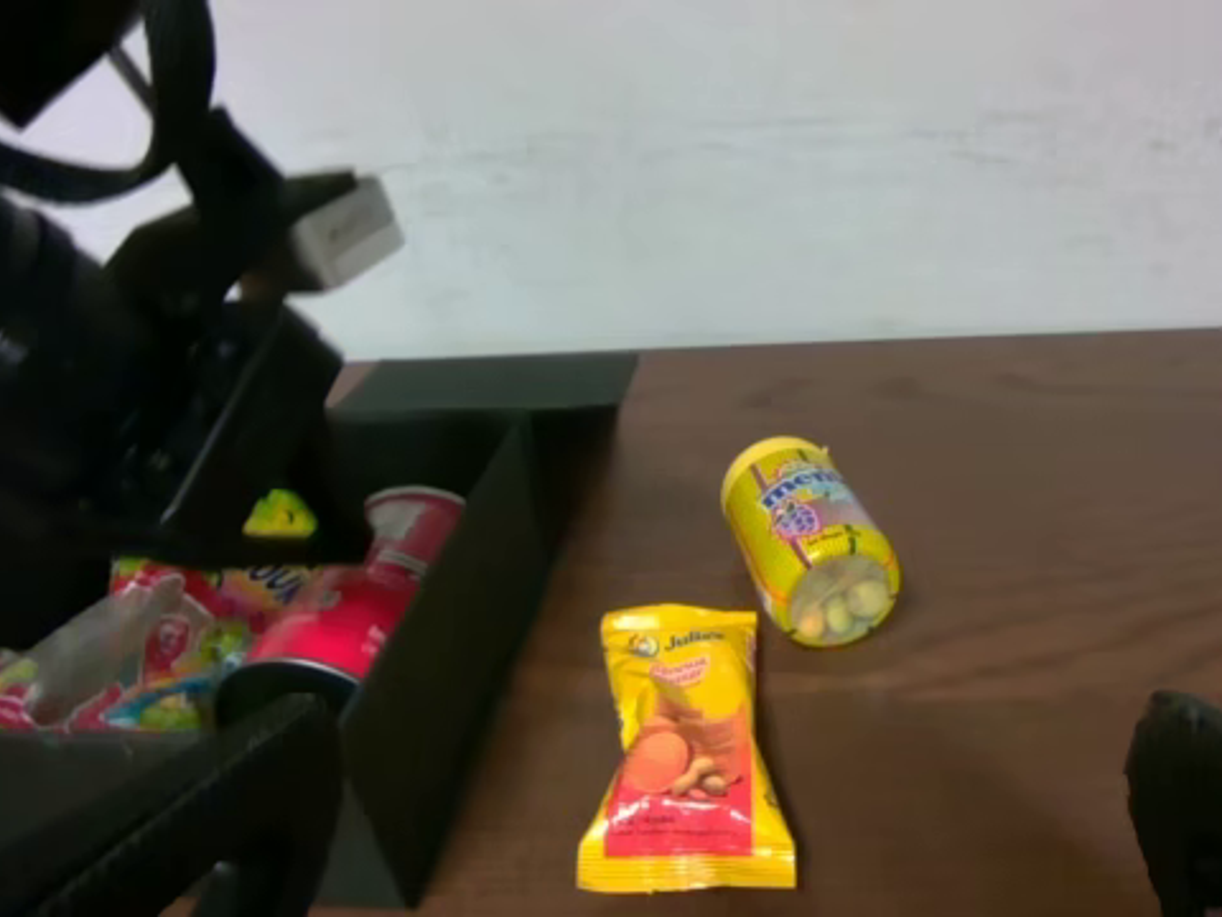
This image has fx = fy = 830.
Operator: Placing cropped thumbnails of the yellow peanut-butter packet at column 688, row 831 and the small red cylindrical can at column 314, row 650 side by side in their original left-to-right order, which would be at the right end, the yellow peanut-butter packet at column 688, row 831 or the small red cylindrical can at column 314, row 650?
Robot: The yellow peanut-butter packet.
Operator: Would the yellow canister at column 818, row 551 have to move rightward in the picture to reach its centre?
Robot: No.
Operator: Scanning the image column by column from left to right, which do you reach first, the small red cylindrical can at column 314, row 650 or the yellow canister at column 818, row 551?
Robot: The small red cylindrical can.
